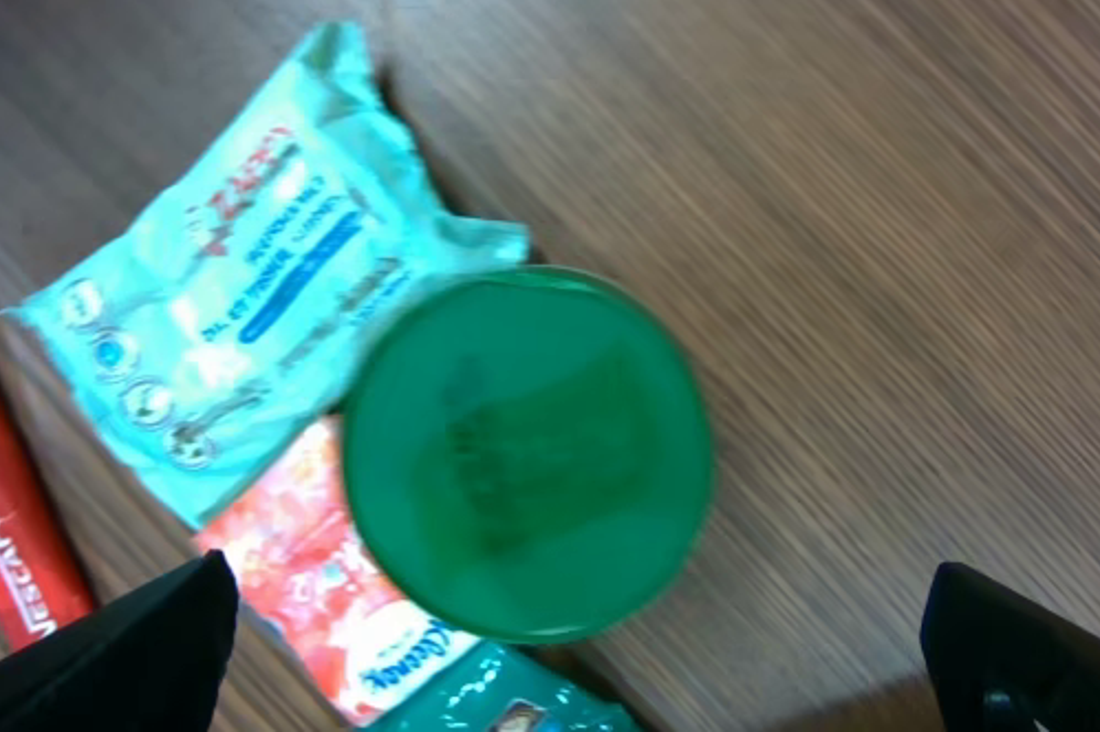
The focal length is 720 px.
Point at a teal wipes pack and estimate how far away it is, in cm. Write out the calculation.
Pixel: (206, 325)
Opposite edges: (90, 418), (415, 147)
Apparent span = sqrt((415 - 90)^2 + (418 - 147)^2) = 423 px
True span: about 11.1 cm
Distance from the camera = focal length * true span / apparent span = 720 * 11.1 / 423 = 18.9 cm
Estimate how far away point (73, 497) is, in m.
0.220
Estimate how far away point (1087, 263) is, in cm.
19.2
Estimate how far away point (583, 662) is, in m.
0.212
